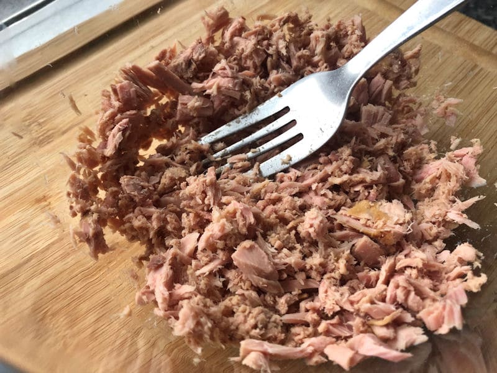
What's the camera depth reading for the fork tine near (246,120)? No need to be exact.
0.30m
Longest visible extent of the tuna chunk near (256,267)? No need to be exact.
0.02m
